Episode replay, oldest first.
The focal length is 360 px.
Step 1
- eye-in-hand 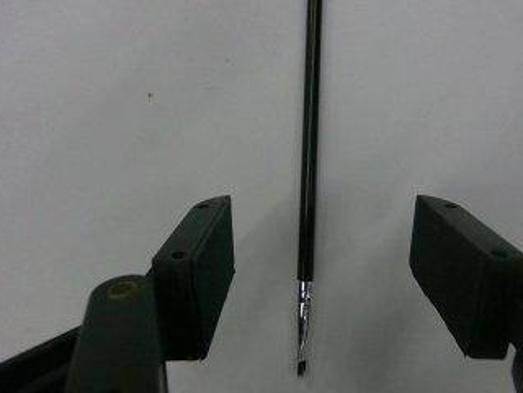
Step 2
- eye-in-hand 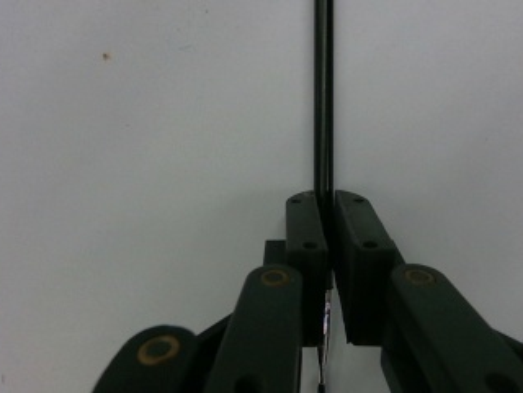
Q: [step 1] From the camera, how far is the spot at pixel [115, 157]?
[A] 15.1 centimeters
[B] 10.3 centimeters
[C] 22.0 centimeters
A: [A] 15.1 centimeters
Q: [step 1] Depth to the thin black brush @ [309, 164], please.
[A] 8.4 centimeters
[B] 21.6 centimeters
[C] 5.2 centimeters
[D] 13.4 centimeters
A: [D] 13.4 centimeters
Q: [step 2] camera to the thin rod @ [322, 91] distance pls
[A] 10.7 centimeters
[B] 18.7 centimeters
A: [A] 10.7 centimeters
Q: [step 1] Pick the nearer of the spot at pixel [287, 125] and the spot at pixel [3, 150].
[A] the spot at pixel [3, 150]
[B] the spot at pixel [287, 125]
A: [B] the spot at pixel [287, 125]
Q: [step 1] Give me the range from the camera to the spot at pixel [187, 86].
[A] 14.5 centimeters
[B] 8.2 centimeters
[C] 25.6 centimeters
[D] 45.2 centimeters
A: [A] 14.5 centimeters
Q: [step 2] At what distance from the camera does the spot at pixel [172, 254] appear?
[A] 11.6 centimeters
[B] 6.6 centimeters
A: [A] 11.6 centimeters
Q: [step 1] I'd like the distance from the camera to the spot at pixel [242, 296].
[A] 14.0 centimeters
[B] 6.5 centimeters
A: [A] 14.0 centimeters
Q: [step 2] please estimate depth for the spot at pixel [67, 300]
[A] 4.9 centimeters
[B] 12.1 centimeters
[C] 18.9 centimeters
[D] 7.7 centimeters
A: [B] 12.1 centimeters
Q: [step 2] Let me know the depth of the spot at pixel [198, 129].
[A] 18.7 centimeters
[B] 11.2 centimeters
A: [B] 11.2 centimeters
